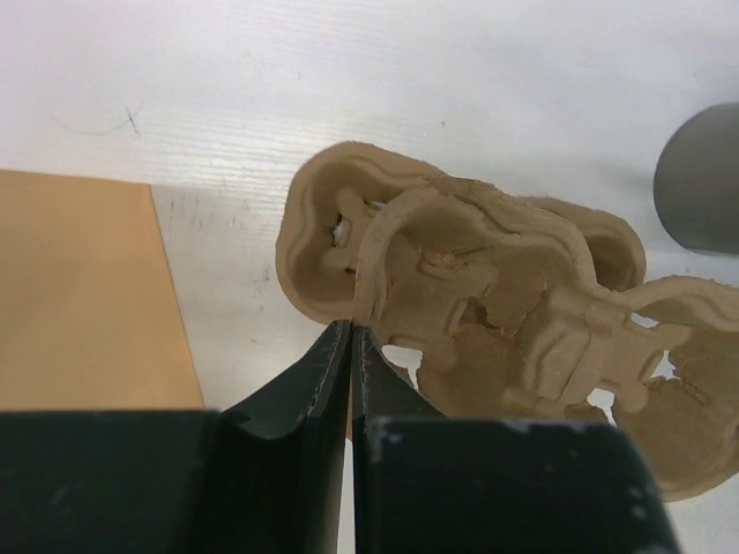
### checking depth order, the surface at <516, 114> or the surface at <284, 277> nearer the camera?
The surface at <284, 277>

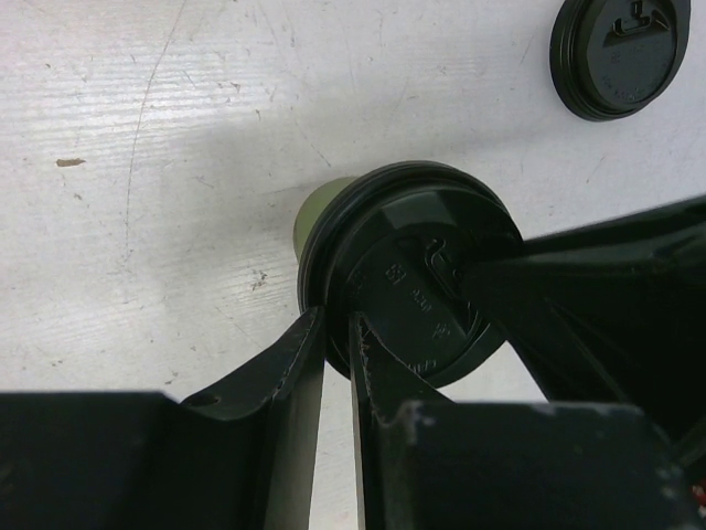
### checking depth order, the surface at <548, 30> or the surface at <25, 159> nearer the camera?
The surface at <25, 159>

